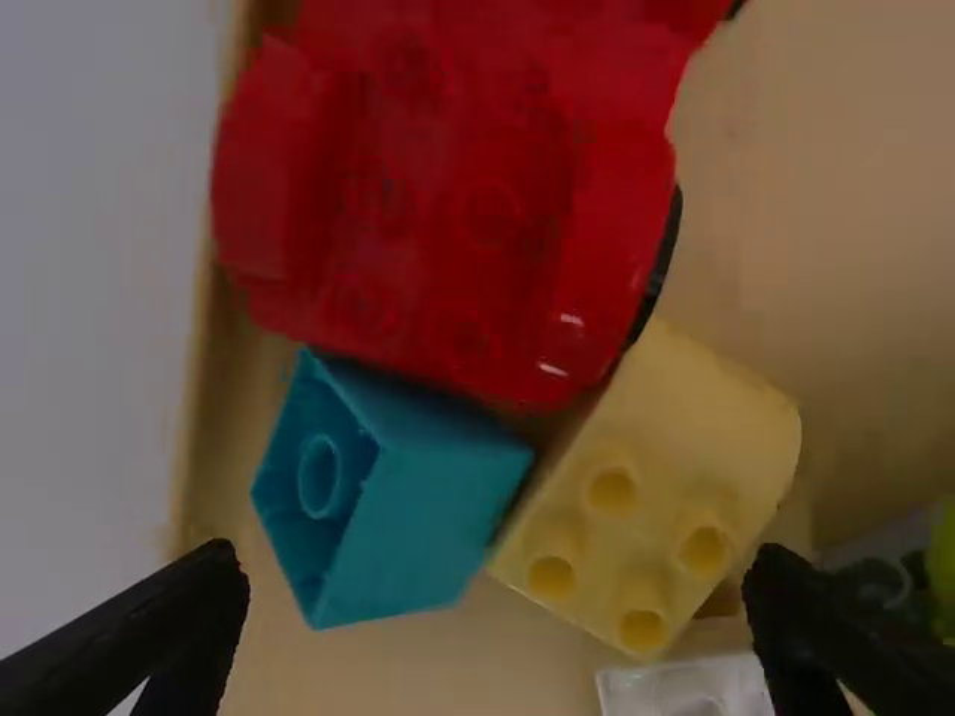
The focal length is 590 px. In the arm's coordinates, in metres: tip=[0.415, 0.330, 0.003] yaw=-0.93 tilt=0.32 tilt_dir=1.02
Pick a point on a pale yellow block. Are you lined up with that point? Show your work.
Pale yellow block: pixel (658, 494)
Spot straight below the gripper: (494, 568)
Gap right in the image ≈ 0.026 m
Gap up in the image ≈ 0.014 m
Image right, in the arm's axes = (cos(yaw), sin(yaw)) = (cos(-0.93), sin(-0.93)) = (0.598, -0.802)
Image up, in the arm's axes = (-sin(yaw), cos(yaw)) = (0.802, 0.598)
Move = gap right × image right + gap up × image up = 0.026 × (0.598, -0.802) + 0.014 × (0.802, 0.598) = (0.027, -0.012) m
Goal = tip + move = (0.415, 0.330) + (0.027, -0.012) = (0.442, 0.318) m
Distance to move = √(0.027² + (-0.012)²) = 0.030 m
Lined up (within 0.02 m)? 0.030 ≥ 0.02, so no
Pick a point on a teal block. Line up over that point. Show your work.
Teal block: pixel (396, 494)
Spot straight below the gripper: (494, 568)
Gap right in the image ≈ -0.013 m
Gap up in the image ≈ 0.017 m
Image right, in the arm's axes = (cos(yaw), sin(yaw)) = (cos(-0.93), sin(-0.93)) = (0.598, -0.802)
Image up, in the arm's axes = (-sin(yaw), cos(yaw)) = (0.802, 0.598)
Move = gap right × image right + gap up × image up = -0.013 × (0.598, -0.802) + 0.017 × (0.802, 0.598) = (0.006, 0.021) m
Goal = tip + move = (0.415, 0.330) + (0.006, 0.021) = (0.421, 0.351) m
Distance to move = √(0.006² + 0.021²) = 0.022 m
Already lined up (within 0.02 m)? 0.022 ≥ 0.02, so no
